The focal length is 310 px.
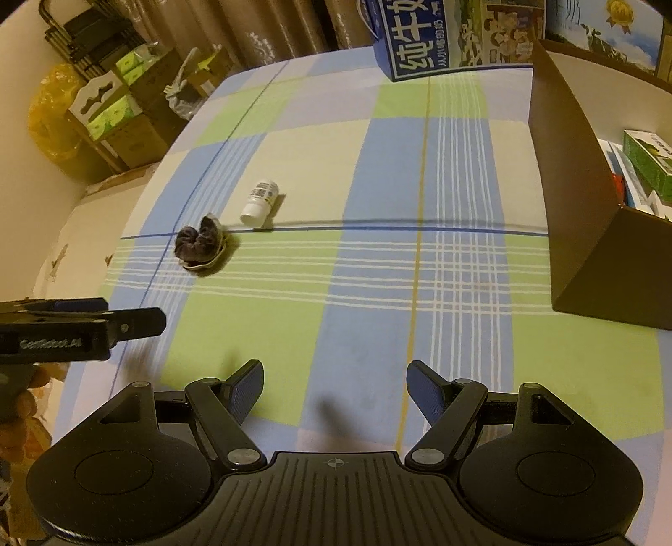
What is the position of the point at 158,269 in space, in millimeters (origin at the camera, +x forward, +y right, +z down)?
(331, -207, -26)

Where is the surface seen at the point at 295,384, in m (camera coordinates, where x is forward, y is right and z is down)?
(0.227, -0.028, 0.069)

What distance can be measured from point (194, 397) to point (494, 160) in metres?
0.327

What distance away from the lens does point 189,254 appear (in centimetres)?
28.6

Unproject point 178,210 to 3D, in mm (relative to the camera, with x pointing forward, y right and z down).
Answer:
(370, -204, -107)

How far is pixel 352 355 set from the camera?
0.743 ft

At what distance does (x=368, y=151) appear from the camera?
12.72 inches

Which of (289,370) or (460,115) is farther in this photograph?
(460,115)

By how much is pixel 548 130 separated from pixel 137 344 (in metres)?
0.456

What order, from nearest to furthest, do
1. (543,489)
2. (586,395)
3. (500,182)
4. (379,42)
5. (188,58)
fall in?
1. (543,489)
2. (586,395)
3. (500,182)
4. (379,42)
5. (188,58)

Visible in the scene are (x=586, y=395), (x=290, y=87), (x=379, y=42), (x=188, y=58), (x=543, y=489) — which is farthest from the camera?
(x=188, y=58)

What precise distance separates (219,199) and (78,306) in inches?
8.32

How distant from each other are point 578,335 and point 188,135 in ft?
2.000

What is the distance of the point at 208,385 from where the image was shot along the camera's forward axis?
0.295 ft

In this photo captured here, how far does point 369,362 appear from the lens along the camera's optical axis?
221 millimetres

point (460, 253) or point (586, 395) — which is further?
point (460, 253)

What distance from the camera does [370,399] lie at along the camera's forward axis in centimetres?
20.8

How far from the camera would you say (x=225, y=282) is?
0.955 ft

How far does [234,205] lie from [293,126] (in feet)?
0.477

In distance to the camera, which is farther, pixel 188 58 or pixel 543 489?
pixel 188 58

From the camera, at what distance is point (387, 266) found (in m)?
0.253

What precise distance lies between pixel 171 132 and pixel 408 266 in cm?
117.6

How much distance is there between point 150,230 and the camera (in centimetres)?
37.1
